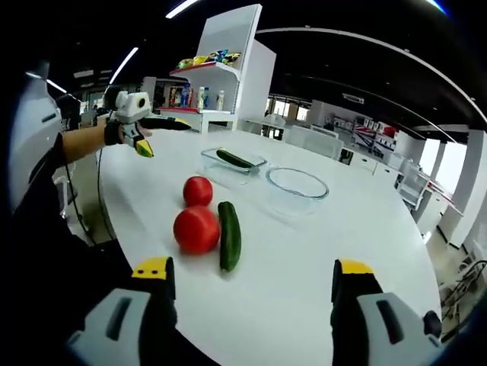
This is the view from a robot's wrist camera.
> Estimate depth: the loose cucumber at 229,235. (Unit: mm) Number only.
246
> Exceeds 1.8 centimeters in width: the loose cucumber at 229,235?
Yep.
